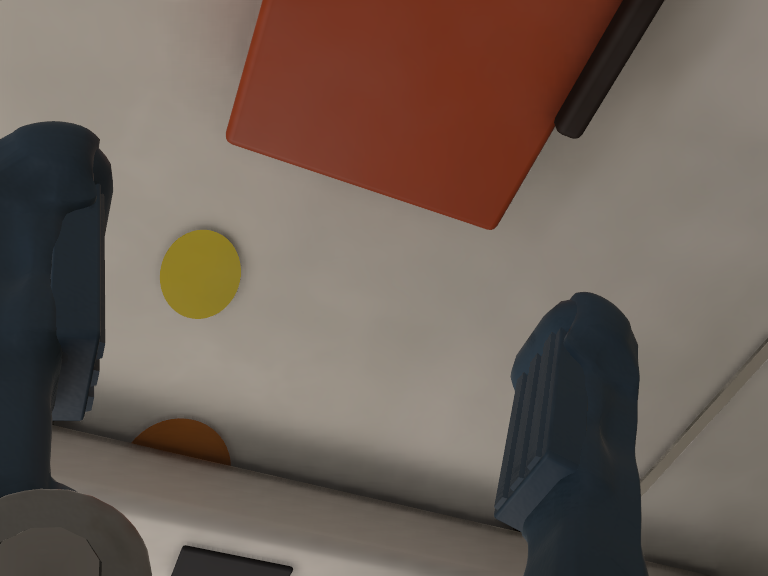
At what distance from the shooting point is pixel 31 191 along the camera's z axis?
94 millimetres

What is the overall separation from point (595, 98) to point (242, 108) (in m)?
0.121

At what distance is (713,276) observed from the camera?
37.6 cm

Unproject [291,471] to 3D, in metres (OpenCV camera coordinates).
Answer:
(-0.061, 0.120, 0.475)

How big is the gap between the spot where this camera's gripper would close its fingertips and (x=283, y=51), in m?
0.143

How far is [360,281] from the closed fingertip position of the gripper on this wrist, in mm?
254

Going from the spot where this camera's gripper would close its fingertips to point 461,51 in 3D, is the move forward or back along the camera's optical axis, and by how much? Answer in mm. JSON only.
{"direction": "forward", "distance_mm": 120}

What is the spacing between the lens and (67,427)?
1.464ft

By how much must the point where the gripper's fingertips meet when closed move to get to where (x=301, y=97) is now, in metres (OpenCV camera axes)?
(-0.020, -0.062, 0.130)

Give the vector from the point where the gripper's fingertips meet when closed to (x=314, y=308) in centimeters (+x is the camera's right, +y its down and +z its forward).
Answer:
(-2.9, 1.5, 26.5)

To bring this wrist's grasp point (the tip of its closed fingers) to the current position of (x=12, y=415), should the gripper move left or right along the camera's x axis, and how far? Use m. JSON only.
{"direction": "left", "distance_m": 0.028}

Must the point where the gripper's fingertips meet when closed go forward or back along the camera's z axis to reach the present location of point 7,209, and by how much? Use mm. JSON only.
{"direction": "back", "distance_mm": 31}

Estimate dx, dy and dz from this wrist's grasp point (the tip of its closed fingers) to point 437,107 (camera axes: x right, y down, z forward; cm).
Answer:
(2.7, -6.0, 13.2)

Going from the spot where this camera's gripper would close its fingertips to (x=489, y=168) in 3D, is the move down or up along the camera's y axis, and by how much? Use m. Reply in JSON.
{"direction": "up", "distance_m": 0.041}

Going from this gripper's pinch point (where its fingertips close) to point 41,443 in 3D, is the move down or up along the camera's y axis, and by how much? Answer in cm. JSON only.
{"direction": "down", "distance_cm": 1.9}

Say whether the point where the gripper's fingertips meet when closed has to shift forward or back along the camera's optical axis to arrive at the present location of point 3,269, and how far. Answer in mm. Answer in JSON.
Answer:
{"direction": "back", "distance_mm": 37}

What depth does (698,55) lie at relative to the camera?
303 mm

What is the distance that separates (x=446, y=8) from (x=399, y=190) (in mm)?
69

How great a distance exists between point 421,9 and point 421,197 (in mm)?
71

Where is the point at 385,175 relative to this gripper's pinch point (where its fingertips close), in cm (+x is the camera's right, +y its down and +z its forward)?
(0.9, -3.8, 14.9)
